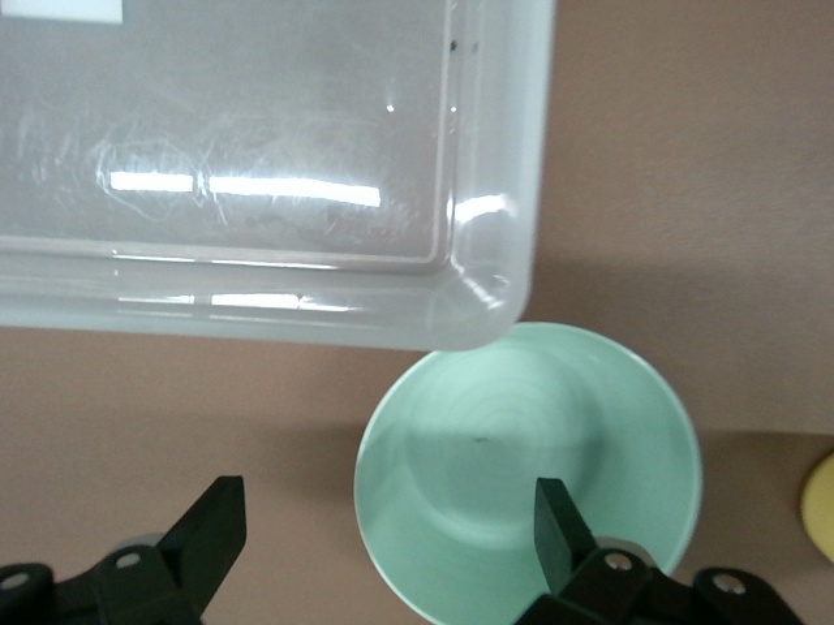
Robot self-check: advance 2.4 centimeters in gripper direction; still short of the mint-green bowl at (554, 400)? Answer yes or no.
yes
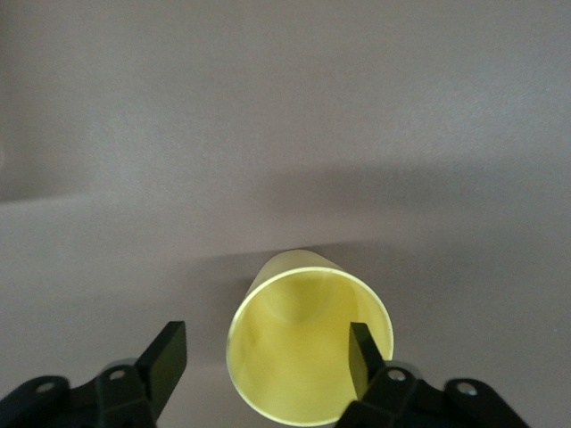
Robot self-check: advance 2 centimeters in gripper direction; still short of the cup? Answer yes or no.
yes
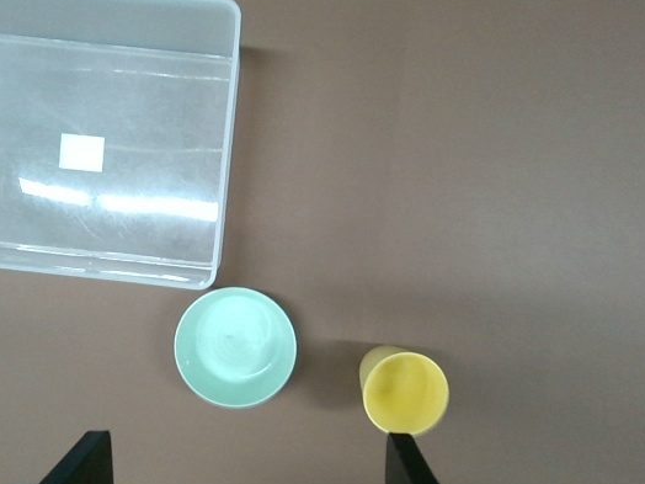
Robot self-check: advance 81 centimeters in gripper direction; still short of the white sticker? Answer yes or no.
no
